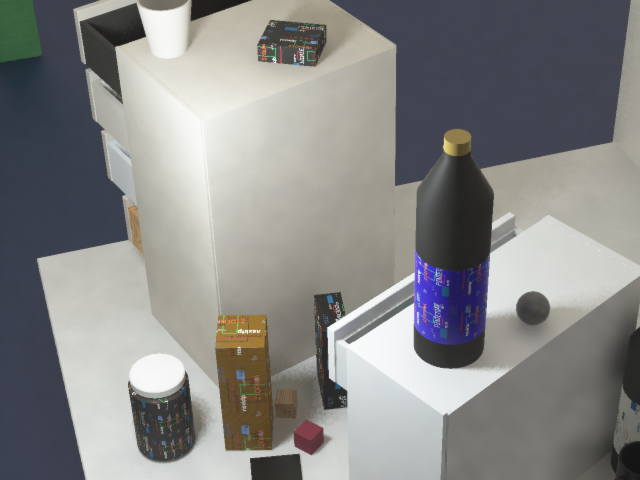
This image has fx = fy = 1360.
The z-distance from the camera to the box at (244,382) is 6.3 feet.
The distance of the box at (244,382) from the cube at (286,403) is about 0.5 feet.
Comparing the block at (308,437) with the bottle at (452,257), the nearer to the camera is the bottle.
